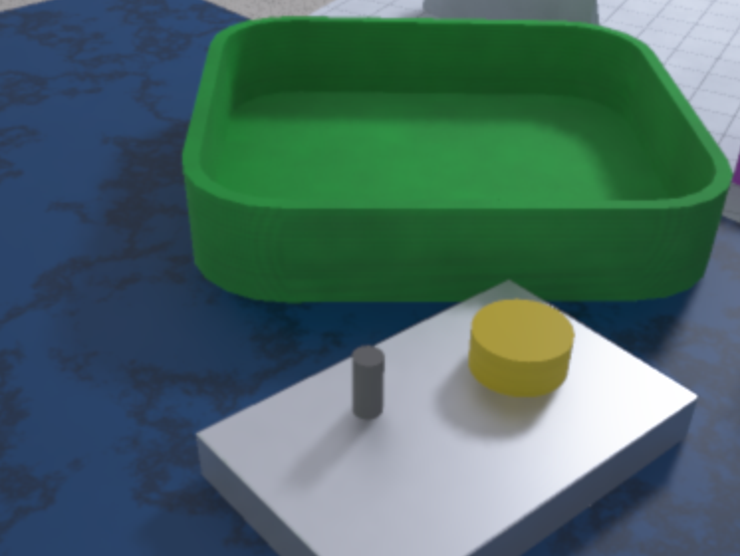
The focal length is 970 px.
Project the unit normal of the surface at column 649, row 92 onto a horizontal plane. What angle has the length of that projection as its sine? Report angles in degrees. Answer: 90
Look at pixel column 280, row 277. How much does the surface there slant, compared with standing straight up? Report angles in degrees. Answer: 0
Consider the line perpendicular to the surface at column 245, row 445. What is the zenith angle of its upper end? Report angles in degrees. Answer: 0
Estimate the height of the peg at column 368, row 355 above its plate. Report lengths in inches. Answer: 0.8
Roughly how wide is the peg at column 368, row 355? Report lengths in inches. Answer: 0.4
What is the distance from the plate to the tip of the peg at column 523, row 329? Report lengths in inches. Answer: 0.6
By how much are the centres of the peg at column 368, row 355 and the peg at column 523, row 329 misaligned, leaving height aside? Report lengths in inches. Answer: 2.1
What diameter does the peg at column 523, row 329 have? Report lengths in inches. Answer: 1.3
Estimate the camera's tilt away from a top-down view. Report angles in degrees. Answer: 56
